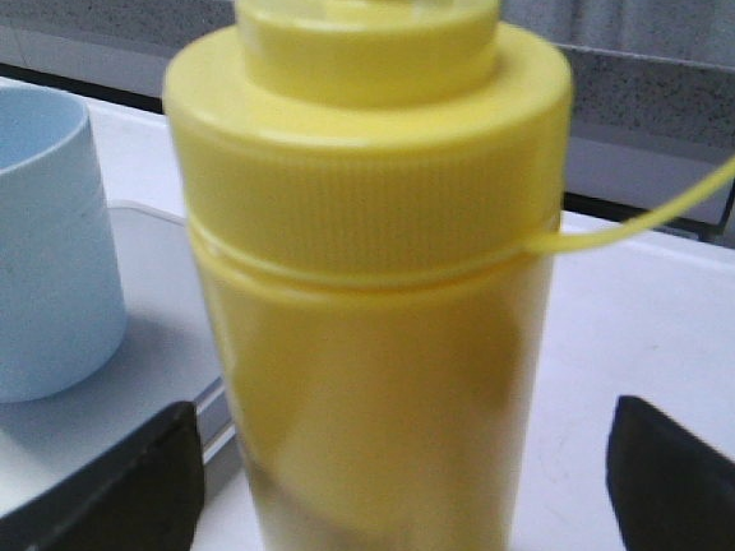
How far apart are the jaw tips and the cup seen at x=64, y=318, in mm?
135
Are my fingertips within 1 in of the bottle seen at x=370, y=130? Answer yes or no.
no
